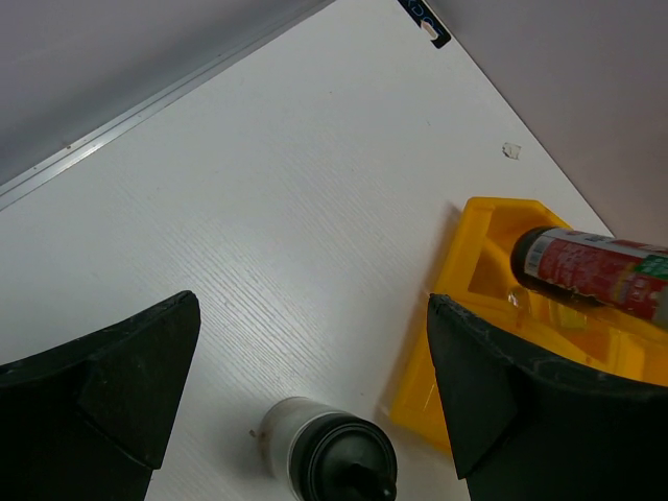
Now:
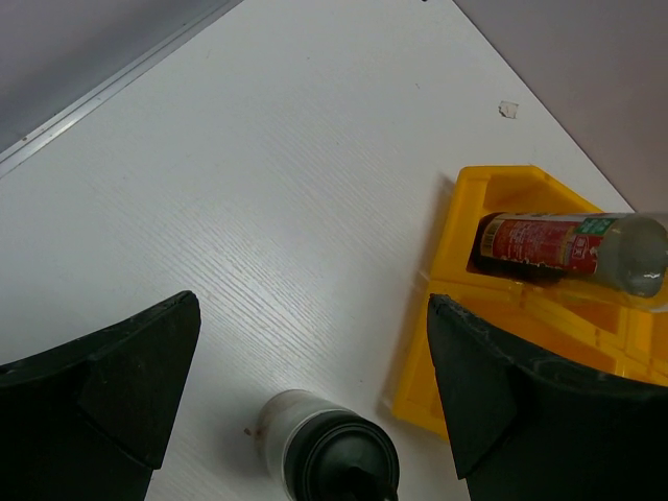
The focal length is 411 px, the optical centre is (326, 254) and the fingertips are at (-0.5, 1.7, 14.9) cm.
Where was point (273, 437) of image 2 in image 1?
[279, 438]
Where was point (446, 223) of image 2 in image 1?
[451, 248]
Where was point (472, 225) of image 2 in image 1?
[475, 251]
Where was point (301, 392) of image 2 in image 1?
[305, 399]
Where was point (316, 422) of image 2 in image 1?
[320, 422]
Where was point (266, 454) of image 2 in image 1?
[271, 454]
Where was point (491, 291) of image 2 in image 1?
[490, 310]
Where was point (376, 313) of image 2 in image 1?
[379, 329]
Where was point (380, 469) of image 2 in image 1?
[379, 465]
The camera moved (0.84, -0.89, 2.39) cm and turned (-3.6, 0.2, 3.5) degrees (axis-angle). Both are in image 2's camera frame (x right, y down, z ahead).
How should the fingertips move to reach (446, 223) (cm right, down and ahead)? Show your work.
Same point in image 1: (451, 248)
Lens distortion: small
Corrected for the turn = (451, 248) rotated by (3.6, -0.2, -3.5) degrees = (448, 215)
Parallax in y = 215 - 223 = -8 px, too small to triangulate
Depth ≈ 38.1 cm
Right of the camera = (x - centre x) * depth / focal length = (446 - 326) * 38.1 / 411 = 11.1 cm
Down from the camera = (y - centre y) * depth / focal length = (223 - 254) * 38.1 / 411 = -2.9 cm
Offset = (right, down, depth) - fingertips = (11.1, -2.9, 38.1) - (-0.5, 1.7, 14.9) = (11.6, -4.6, 23.2) cm
Is that point where the fingertips would close? no
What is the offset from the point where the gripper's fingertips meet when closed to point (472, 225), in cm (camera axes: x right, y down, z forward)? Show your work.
Same point in image 1: (475, 251)
Lens distortion: small
Corrected for the turn = (475, 251) rotated by (3.6, -0.2, -3.5) degrees = (473, 216)
Parallax in y = 216 - 225 = -9 px, too small to triangulate
Depth ≈ 36.9 cm
Right of the camera = (x - centre x) * depth / focal length = (472 - 326) * 36.9 / 411 = 13.1 cm
Down from the camera = (y - centre y) * depth / focal length = (225 - 254) * 36.9 / 411 = -2.6 cm
Offset = (right, down, depth) - fingertips = (13.1, -2.6, 36.9) - (-0.5, 1.7, 14.9) = (13.6, -4.3, 22.0) cm
Is that point where the fingertips would close? no
